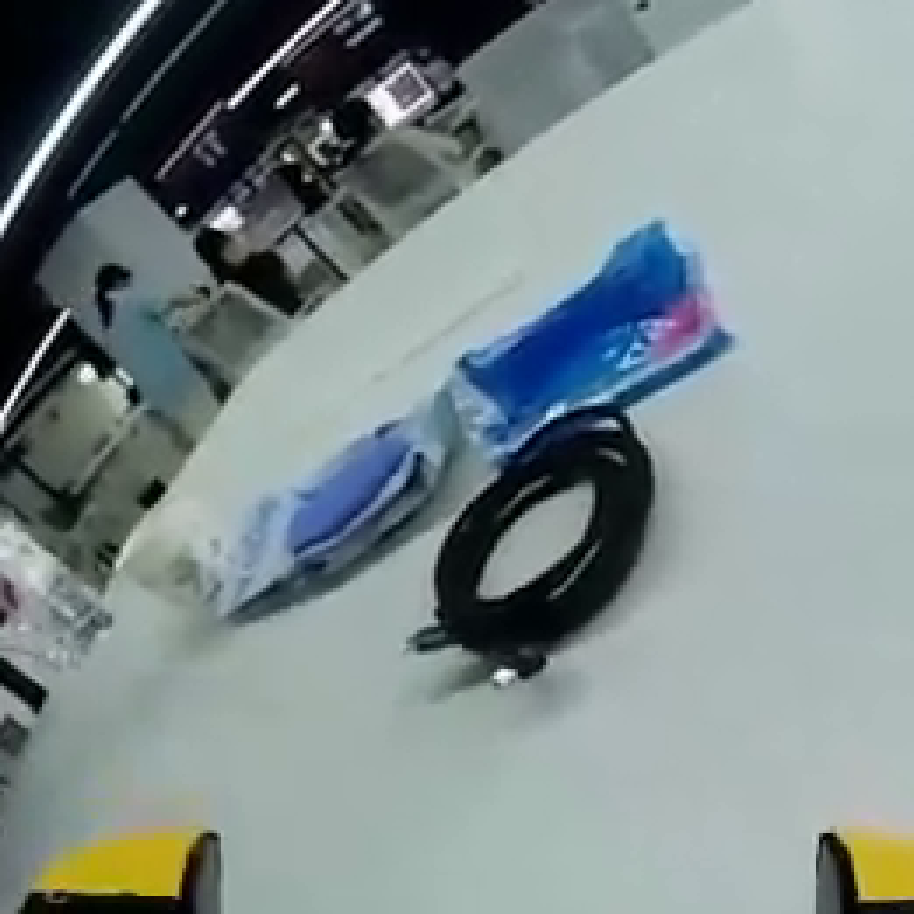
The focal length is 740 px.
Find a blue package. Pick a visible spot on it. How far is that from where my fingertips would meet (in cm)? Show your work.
Where the fingertips would meet: at (565, 806), depth: about 12.8 cm
Blue package: at (621, 337), depth: about 33.3 cm
Forward = object depth - fingertip depth = 33.3 - 12.8 = 20.5 cm
Right of the fingertips: about 4.3 cm
Down from the fingertips: about -13.3 cm
Straight-line distance = sqrt(forward^2 + right^2 + down^2) = sqrt(20.5^2 + 4.3^2 + (-13.3)^2) = 24.8 cm
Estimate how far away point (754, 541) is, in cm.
21.4
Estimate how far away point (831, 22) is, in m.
0.53
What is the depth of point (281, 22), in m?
4.76
